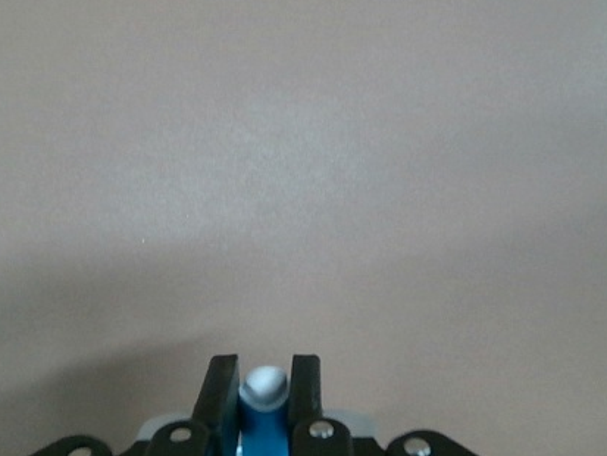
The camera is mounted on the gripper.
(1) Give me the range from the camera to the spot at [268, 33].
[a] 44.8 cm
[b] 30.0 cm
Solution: [b] 30.0 cm
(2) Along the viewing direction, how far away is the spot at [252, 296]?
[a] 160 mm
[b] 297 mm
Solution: [b] 297 mm
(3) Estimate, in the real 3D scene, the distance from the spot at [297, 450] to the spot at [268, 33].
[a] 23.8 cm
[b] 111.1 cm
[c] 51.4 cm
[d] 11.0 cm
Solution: [a] 23.8 cm
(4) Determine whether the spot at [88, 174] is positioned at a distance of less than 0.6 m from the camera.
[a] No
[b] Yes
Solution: [b] Yes
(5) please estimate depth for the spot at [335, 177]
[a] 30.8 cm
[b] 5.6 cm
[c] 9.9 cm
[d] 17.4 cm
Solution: [a] 30.8 cm
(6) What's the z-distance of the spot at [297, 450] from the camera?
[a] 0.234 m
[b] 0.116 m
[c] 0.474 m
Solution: [b] 0.116 m
